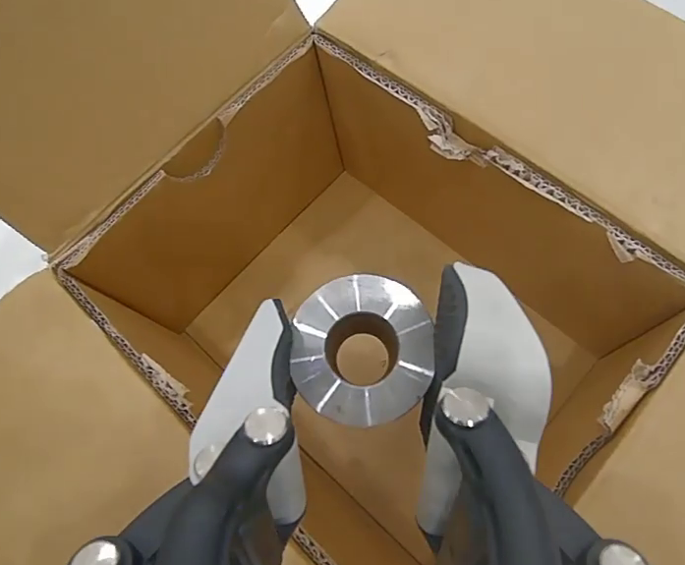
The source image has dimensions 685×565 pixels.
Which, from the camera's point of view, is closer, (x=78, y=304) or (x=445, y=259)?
(x=78, y=304)

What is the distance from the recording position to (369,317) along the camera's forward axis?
0.400 ft

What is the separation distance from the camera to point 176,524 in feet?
0.234

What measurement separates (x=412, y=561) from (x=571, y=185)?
273 mm

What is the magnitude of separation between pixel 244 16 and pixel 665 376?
1.051ft

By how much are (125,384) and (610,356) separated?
0.325 m

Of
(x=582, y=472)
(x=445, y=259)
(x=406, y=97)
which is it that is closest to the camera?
(x=582, y=472)

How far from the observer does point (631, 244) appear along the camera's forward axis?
247 millimetres

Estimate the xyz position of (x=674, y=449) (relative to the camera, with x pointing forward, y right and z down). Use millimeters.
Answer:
(204, 151, 78)

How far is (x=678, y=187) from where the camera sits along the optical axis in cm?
24.1

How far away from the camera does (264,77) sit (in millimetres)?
325

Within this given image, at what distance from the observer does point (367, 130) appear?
1.219 feet

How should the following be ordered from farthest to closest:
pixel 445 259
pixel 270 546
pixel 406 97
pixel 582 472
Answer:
pixel 445 259
pixel 406 97
pixel 582 472
pixel 270 546

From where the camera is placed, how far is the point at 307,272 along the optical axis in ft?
1.420

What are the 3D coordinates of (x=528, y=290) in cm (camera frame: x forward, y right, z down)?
(38.2, 15.0, 1.0)

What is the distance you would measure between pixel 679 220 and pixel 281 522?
0.253m

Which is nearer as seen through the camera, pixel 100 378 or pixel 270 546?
pixel 270 546

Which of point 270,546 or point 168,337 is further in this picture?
point 168,337

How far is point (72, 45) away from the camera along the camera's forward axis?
0.857 feet

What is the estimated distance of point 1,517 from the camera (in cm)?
23.0

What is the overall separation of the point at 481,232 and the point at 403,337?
0.268m

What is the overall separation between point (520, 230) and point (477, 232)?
0.167 feet

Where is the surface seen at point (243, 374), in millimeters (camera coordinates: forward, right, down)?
(104, -22, 21)
